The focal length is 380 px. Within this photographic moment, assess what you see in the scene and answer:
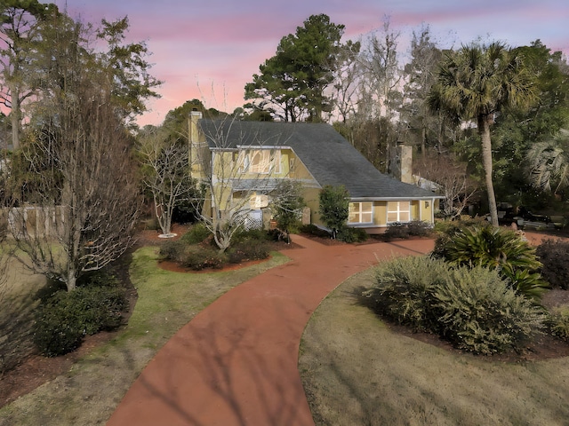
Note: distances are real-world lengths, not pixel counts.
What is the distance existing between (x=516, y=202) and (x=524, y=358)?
2295 cm

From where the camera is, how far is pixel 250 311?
9953 mm

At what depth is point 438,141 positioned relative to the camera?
39.7 metres

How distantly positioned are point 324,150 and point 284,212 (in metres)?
8.34

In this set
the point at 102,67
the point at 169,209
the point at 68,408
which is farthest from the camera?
the point at 102,67

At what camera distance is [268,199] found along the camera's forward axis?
2073 centimetres

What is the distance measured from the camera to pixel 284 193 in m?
20.3

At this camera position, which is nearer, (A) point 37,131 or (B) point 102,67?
(A) point 37,131

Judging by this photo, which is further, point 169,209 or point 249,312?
point 169,209

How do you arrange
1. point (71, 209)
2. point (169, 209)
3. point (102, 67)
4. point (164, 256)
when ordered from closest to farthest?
point (71, 209) → point (164, 256) → point (169, 209) → point (102, 67)

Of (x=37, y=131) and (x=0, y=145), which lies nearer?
(x=37, y=131)

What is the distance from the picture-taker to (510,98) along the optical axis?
15.6 metres

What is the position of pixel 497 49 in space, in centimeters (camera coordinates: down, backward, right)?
(-680, -1577, 882)

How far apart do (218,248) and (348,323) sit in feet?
29.3

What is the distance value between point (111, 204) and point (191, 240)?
868cm

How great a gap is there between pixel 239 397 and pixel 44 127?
440 inches

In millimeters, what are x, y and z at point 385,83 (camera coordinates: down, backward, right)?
(-13676, -40250, 10668)

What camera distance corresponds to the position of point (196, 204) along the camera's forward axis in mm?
25219

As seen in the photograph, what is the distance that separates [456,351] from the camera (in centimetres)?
750

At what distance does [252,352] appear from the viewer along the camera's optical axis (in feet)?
24.9

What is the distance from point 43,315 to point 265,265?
8182mm

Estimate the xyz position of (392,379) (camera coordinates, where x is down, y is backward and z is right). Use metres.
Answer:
(2.83, -6.47, 1.84)

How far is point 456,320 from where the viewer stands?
7.54 metres
